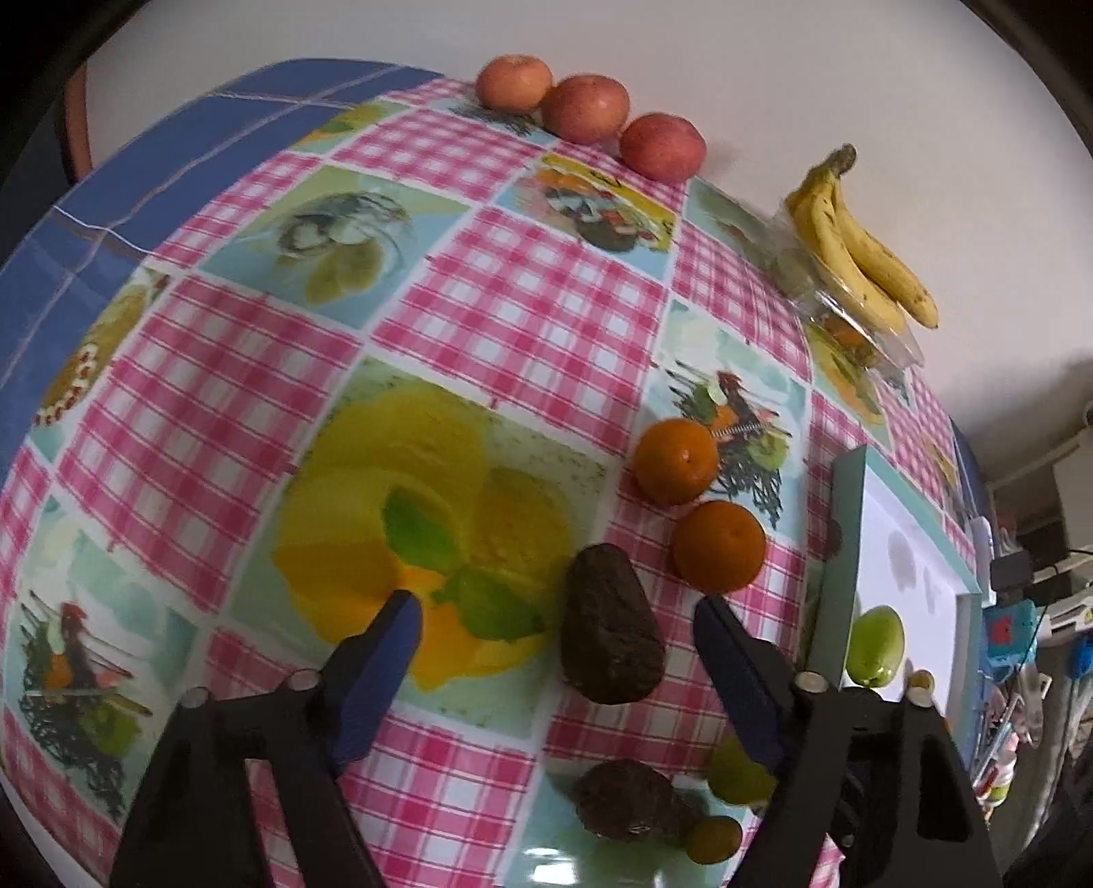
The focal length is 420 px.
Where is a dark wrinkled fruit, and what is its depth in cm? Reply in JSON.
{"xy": [613, 643], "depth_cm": 12.2}
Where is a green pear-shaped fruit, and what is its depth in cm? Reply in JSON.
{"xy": [874, 655], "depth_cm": 15.6}
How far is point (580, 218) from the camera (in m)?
0.228
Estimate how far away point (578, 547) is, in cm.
15.9
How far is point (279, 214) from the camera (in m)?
0.162
